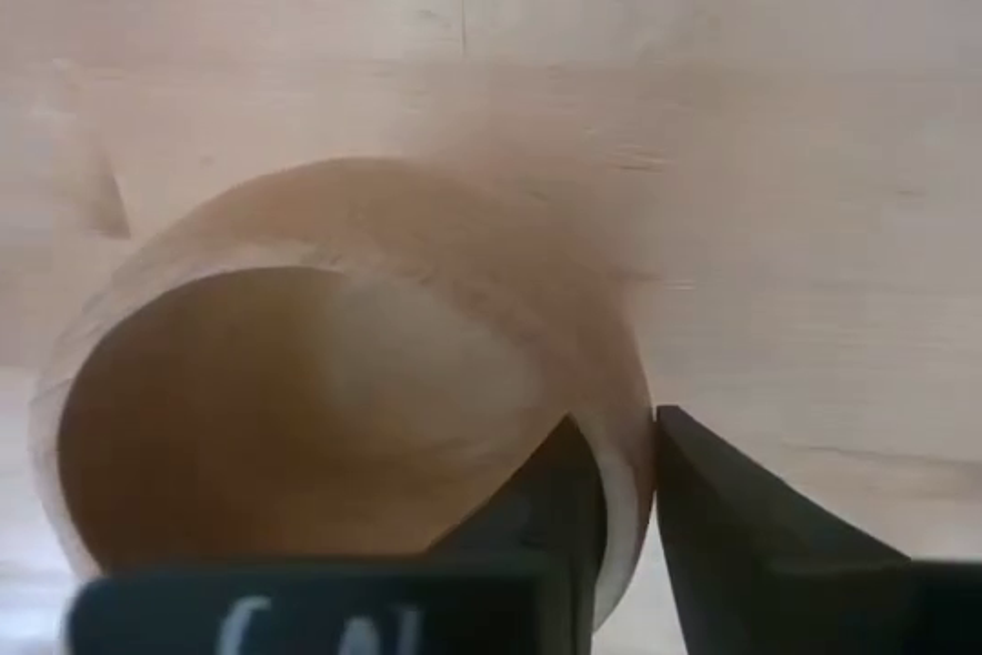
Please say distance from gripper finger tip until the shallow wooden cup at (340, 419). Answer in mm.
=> 66
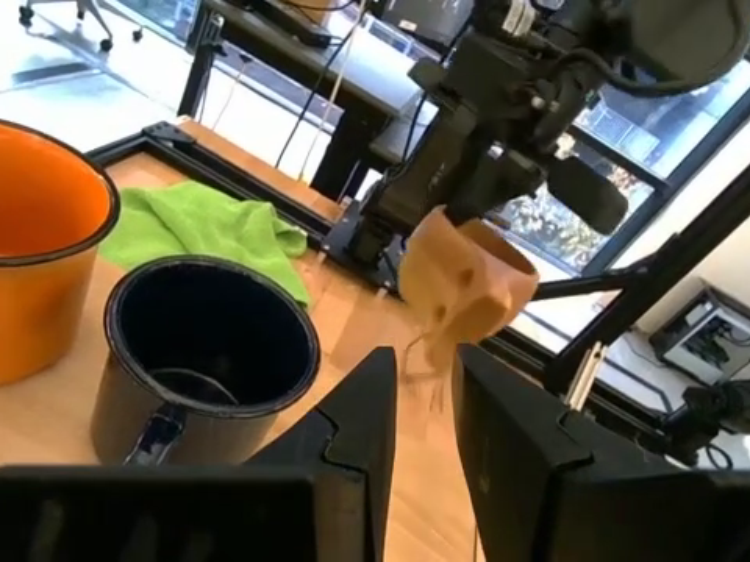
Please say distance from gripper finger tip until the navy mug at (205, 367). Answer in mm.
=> 239
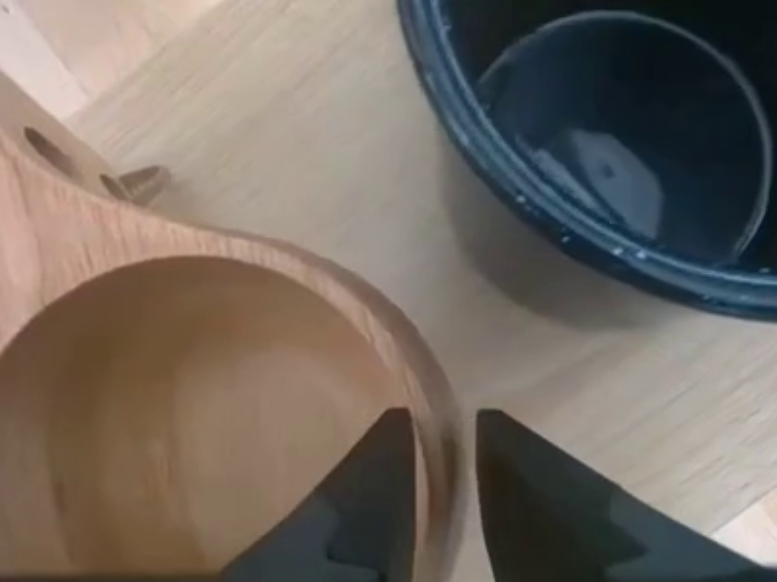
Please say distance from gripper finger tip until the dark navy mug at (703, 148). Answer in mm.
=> 121
